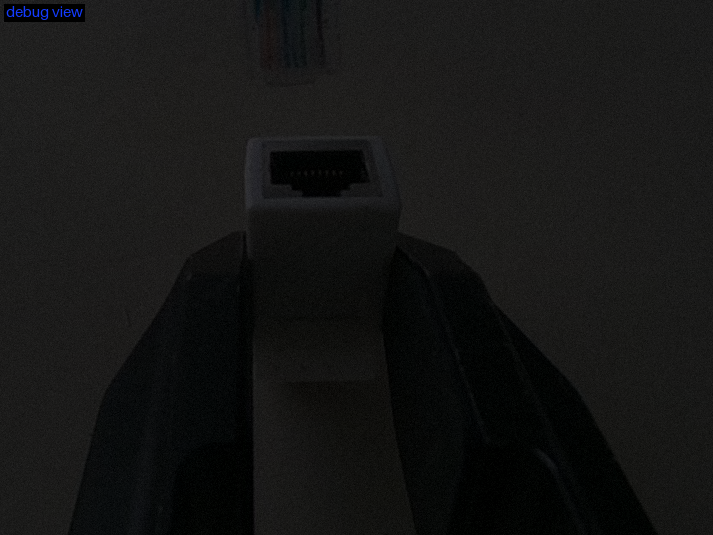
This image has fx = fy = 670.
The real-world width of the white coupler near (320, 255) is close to 1.9 centimeters.
